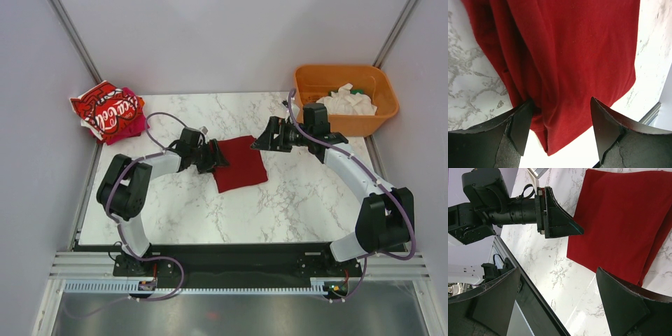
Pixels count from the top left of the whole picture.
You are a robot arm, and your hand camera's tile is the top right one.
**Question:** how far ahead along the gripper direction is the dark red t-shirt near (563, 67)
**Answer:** around 1.9 centimetres

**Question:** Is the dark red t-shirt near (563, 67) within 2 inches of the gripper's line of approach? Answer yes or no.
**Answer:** yes

